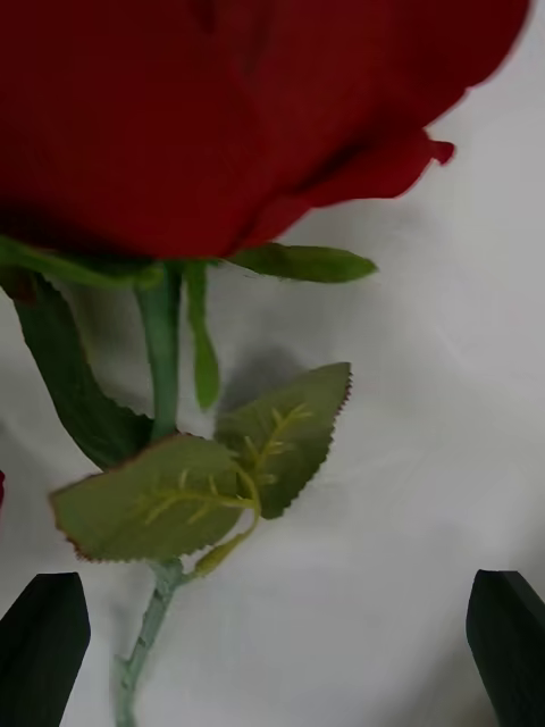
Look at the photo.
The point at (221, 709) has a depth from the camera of 17.4 cm.
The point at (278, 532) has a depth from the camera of 13.9 cm.
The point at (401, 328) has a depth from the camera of 11.4 cm.
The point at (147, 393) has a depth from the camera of 11.7 cm.
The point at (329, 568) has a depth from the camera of 14.7 cm.
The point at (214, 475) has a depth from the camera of 10.9 cm.
